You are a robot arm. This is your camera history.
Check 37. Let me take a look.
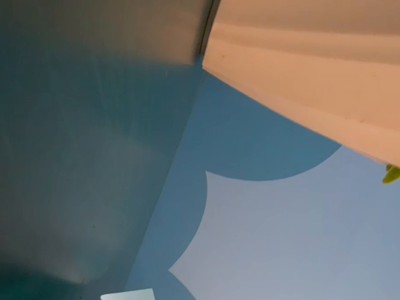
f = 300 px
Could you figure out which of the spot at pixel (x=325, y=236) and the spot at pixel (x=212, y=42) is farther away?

the spot at pixel (x=325, y=236)

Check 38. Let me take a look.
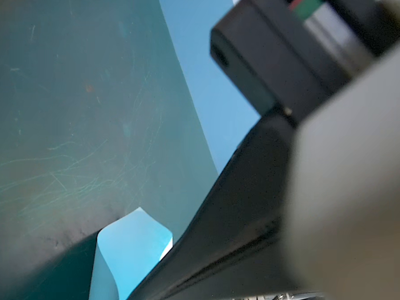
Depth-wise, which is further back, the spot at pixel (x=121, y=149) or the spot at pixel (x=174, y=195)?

the spot at pixel (x=174, y=195)

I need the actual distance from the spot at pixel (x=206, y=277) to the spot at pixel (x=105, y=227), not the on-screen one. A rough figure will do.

4 inches

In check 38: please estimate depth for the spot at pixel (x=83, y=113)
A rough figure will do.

8 inches

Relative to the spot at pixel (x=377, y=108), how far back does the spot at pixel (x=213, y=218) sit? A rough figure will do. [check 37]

14 inches

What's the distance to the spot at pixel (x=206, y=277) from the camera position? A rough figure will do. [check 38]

4 inches

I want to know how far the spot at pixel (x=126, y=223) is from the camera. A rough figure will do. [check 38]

8 inches

